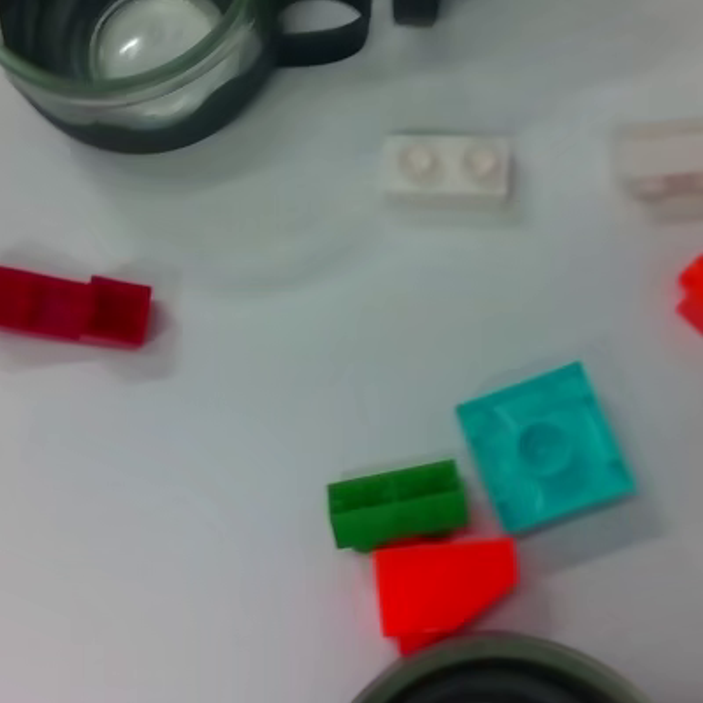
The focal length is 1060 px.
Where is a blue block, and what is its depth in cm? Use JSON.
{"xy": [550, 461], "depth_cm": 25.9}
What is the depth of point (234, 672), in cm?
25.9
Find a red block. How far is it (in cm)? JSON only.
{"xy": [433, 584], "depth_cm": 24.7}
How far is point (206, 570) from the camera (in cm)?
26.7
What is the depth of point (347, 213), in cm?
28.8
